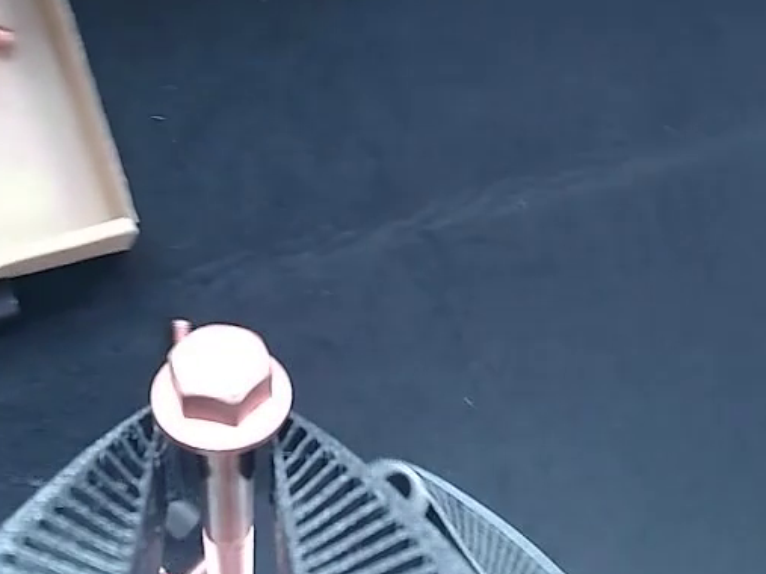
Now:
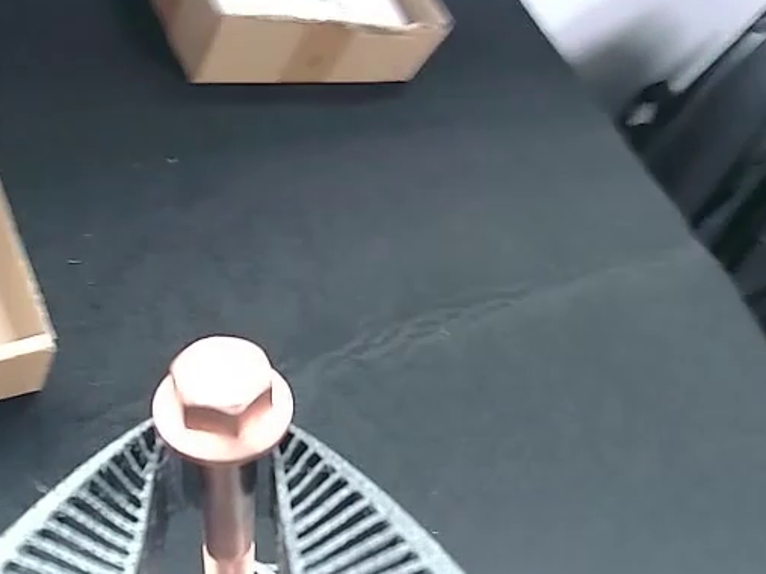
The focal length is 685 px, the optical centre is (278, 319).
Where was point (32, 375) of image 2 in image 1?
[119, 245]
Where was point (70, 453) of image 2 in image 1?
[149, 309]
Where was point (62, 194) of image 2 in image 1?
[152, 39]
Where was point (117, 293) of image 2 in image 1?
[199, 153]
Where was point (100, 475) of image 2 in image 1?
on the gripper
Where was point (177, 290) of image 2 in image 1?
[258, 150]
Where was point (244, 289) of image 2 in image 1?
[326, 148]
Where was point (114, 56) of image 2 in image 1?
out of view
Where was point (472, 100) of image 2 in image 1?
out of view
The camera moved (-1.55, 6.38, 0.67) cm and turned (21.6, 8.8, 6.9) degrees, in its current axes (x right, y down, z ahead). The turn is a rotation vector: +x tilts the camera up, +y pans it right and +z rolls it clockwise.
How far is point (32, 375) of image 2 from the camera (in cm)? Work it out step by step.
Same point in image 1: (119, 245)
Lens distortion: small
With the camera's turn undone = (119, 245) rotated by (-21.6, -8.8, -6.9) degrees = (2, 540)
Parallax in y = 540 - 375 = 165 px
Pixels from centre = 540 - 319 = 221 px
Depth = (focal length * move down - pixels from centre * move ahead) / parallax = (685 * 6.38 - 221 * 0.67) / 165 = (4370.3 - 148.07) / 165 = 4222.23 / 165 = 25.6 cm
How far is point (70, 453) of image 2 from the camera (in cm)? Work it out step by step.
Same point in image 1: (149, 309)
Lens distortion: small
With the camera's turn undone = (149, 309) rotated by (-21.6, -8.8, -6.9) degrees = (37, 610)
Parallax in y = 610 - 453 = 157 px
Pixels from centre = 610 - 319 = 291 px
Depth = (focal length * move down - pixels from centre * move ahead) / parallax = (685 * 6.38 - 291 * 0.67) / 157 = (4370.3 - 194.97) / 157 = 4175.33 / 157 = 26.6 cm
